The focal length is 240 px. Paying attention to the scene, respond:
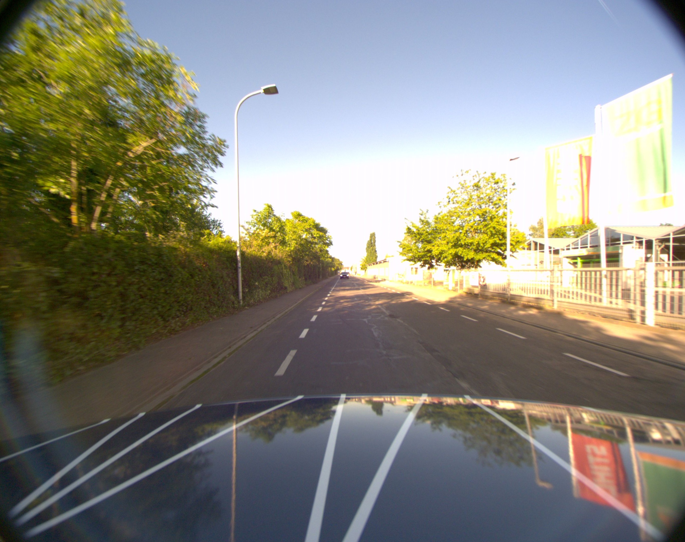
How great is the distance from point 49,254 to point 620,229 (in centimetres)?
3239

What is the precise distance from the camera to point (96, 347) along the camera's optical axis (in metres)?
4.15

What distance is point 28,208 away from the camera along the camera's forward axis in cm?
368

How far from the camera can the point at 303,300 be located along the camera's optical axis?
14.4 metres

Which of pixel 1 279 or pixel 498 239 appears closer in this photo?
pixel 1 279

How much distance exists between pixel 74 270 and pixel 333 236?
83.2ft

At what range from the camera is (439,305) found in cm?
1033

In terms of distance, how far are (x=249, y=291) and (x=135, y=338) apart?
603 cm

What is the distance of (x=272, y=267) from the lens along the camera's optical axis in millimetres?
14356

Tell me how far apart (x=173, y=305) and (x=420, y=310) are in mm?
7706

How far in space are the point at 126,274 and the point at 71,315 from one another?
119cm

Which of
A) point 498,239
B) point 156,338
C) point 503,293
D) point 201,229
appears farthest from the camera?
point 201,229

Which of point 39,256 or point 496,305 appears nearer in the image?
point 39,256

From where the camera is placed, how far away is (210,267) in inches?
318

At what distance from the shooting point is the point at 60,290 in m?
3.68

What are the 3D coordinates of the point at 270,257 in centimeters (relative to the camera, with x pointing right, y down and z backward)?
(-438, -96, -1429)

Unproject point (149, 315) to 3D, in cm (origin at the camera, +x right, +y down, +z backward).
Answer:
(-441, 95, -545)

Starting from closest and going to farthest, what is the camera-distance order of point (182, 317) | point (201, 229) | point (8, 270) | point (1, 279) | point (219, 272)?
1. point (1, 279)
2. point (8, 270)
3. point (182, 317)
4. point (219, 272)
5. point (201, 229)

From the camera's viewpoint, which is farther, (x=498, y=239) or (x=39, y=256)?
(x=498, y=239)

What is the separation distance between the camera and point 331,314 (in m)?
9.41

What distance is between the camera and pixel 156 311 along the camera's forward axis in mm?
5526

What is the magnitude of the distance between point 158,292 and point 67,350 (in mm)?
2011

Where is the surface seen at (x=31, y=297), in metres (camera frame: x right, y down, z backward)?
(-4.41, 0.33, -3.40)
